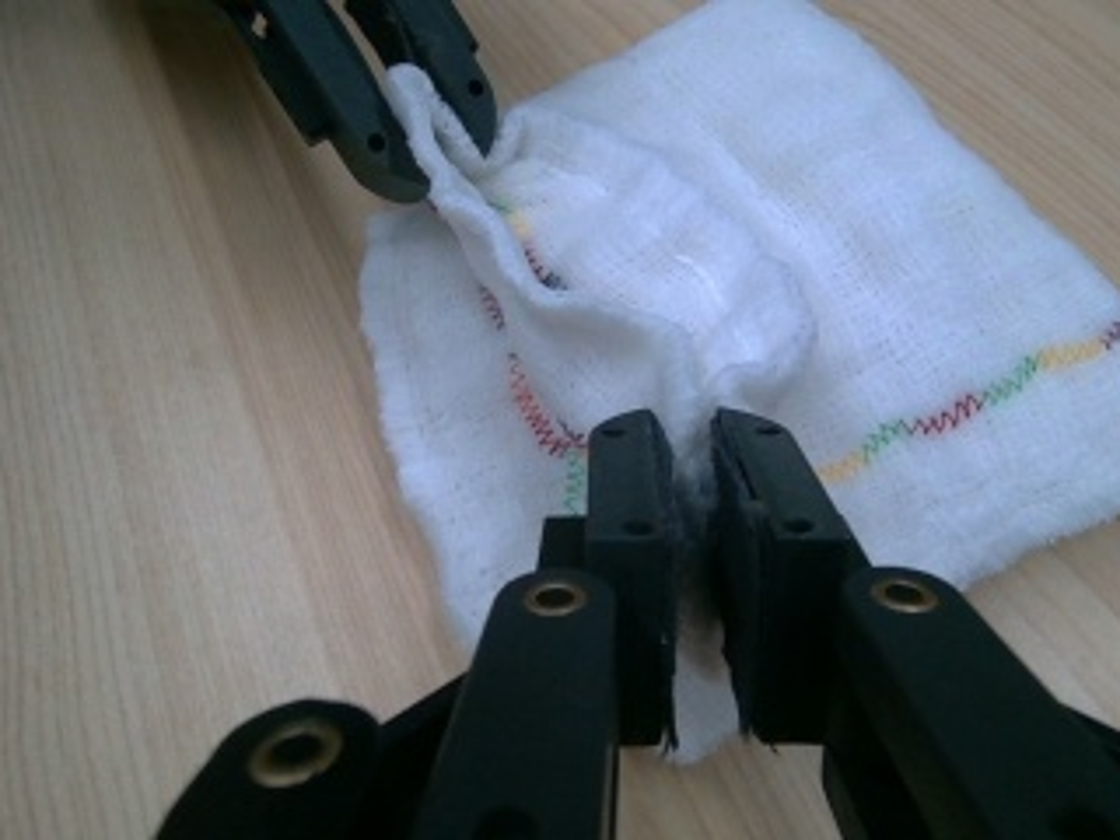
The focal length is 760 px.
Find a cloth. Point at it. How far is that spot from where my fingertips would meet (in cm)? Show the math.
Where the fingertips would meet: at (682, 464), depth ≈ 11.2 cm
Cloth: at (862, 299), depth ≈ 14.1 cm
Ahead = object depth - fingertip depth = 14.1 - 11.2 = 2.9 cm
Right of the fingertips ≈ 3.6 cm
Down from the fingertips ≈ -2.9 cm
Total distance = √(ahead² + right² + down²) = √(2.9² + 3.6² + (-2.9)²) = 5.5 cm
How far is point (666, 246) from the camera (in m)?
0.125
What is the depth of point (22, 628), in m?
0.137
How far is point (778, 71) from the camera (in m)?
0.162
